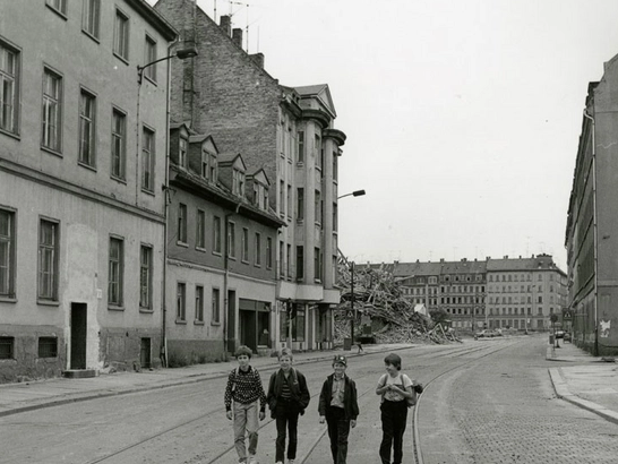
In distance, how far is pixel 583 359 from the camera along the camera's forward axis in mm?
39772

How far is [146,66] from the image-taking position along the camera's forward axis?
29.7m

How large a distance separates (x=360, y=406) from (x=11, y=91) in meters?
12.2

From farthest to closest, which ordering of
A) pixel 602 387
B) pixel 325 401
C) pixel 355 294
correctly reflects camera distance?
pixel 355 294 → pixel 602 387 → pixel 325 401

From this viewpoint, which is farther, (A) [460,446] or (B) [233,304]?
(B) [233,304]

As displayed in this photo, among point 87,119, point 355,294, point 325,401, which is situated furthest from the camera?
point 355,294

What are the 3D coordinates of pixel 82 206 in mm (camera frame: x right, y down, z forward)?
(-6662, -748, 25842)

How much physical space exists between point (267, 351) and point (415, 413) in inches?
1097

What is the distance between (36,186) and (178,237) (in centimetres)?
1068

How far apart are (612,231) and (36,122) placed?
27.7m

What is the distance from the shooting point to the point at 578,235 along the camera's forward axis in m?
71.9

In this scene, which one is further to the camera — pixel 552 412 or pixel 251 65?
pixel 251 65

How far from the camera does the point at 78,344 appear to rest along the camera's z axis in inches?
1016

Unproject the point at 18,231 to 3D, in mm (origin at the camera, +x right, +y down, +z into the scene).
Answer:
(-7350, -14, 22302)

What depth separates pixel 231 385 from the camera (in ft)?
33.5

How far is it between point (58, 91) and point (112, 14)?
15.0 ft

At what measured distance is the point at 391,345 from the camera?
7021 cm

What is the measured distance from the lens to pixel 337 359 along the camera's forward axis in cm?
983

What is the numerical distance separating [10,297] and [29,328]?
3.92ft

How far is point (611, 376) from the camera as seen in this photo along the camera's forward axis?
88.4 feet

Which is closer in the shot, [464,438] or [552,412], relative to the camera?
[464,438]

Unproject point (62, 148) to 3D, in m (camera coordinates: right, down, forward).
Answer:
(-6.93, -2.34, 24.78)

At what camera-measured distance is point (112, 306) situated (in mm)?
27654
